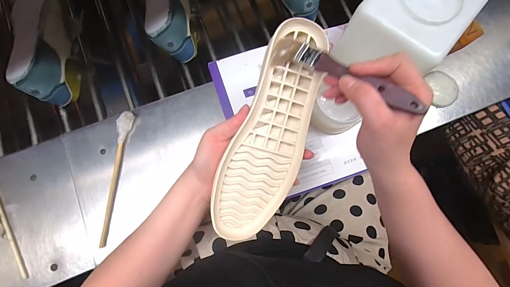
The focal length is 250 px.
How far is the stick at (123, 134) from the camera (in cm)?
41.7
